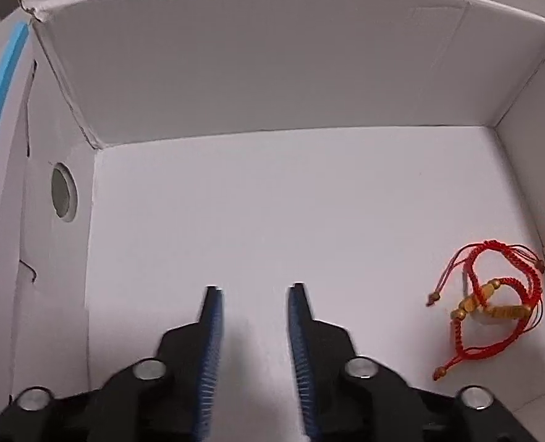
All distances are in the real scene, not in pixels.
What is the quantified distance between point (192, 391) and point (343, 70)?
0.197 m

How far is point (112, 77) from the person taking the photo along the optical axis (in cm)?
18.7

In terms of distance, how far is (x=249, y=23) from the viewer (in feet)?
0.569

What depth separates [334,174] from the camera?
24.9cm

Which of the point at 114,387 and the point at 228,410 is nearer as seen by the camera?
the point at 114,387

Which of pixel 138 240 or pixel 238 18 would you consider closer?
pixel 238 18

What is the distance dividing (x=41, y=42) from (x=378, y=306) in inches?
9.25

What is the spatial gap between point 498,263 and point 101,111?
0.280 metres

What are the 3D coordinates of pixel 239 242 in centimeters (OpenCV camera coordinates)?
(-2.0, 1.3, 22.4)

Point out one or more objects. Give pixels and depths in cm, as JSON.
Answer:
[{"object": "open white cardboard box", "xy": [256, 82], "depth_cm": 21.4}]

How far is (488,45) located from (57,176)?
10.80 inches

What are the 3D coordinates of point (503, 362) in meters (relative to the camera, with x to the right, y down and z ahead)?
(0.152, 0.093, 0.202)

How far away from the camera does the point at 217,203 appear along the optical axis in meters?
0.233

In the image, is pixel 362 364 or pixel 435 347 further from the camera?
pixel 435 347

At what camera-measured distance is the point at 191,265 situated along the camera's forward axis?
0.216 m

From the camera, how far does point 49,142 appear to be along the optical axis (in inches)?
6.63

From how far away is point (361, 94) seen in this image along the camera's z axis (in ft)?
0.775

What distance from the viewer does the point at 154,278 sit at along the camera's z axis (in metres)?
0.211
